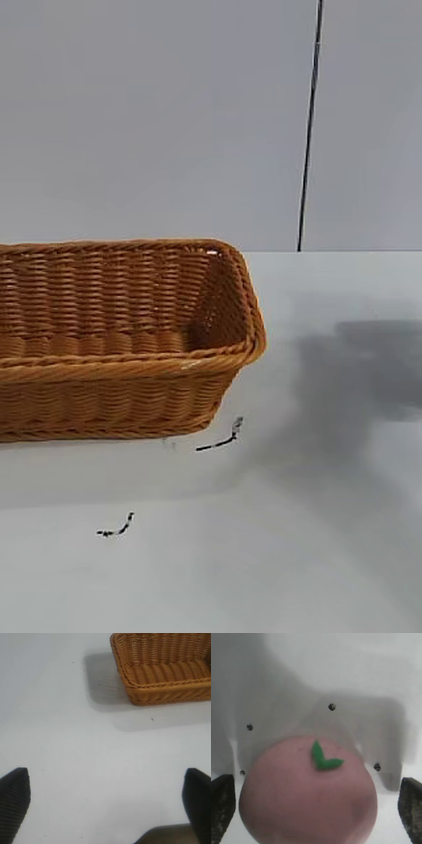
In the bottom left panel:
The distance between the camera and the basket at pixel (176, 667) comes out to 49.6 cm.
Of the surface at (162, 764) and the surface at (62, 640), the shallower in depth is the surface at (162, 764).
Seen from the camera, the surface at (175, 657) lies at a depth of 50.2 cm.
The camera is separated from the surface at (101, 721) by 41.8 cm.
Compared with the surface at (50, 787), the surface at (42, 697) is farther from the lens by 10.2 cm.
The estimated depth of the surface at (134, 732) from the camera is 40.4 cm.
